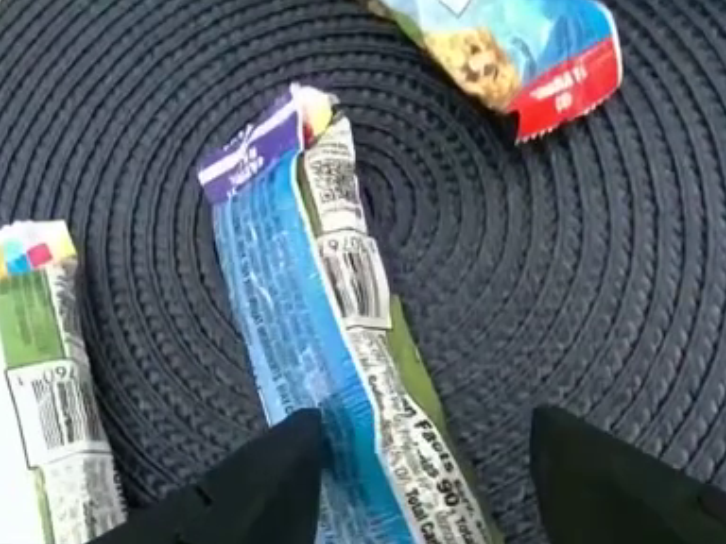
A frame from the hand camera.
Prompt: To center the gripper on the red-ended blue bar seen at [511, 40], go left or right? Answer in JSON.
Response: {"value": "right"}

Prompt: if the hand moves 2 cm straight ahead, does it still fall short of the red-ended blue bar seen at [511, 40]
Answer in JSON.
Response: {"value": true}

